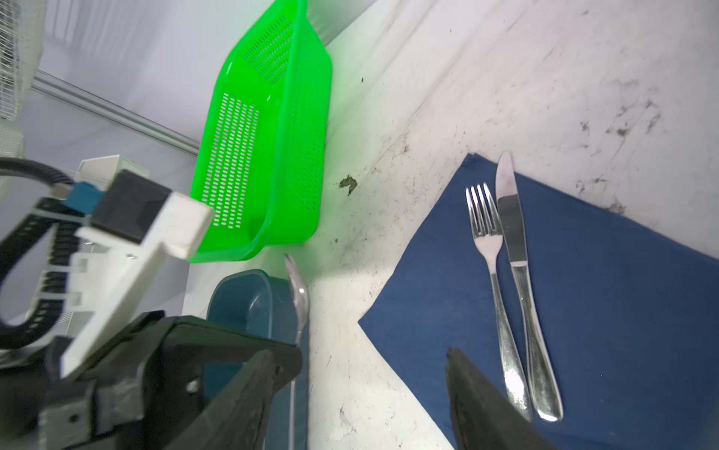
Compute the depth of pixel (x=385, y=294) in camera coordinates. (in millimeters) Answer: From the lens, pixel (x=385, y=294) is about 264 millimeters away.
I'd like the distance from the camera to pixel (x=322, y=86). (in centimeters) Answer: In this image, the depth of pixel (x=322, y=86) is roughly 38.5 centimeters.
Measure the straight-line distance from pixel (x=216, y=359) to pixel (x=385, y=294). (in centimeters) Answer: Measured in 3D, the distance from pixel (x=216, y=359) to pixel (x=385, y=294) is 16.5 centimeters.
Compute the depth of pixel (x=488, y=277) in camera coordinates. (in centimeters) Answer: The camera sees pixel (x=488, y=277) at a depth of 20.8 centimeters.
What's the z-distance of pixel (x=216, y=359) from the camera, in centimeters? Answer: The camera is separated from pixel (x=216, y=359) by 13.9 centimeters.
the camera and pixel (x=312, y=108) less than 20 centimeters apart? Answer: No.
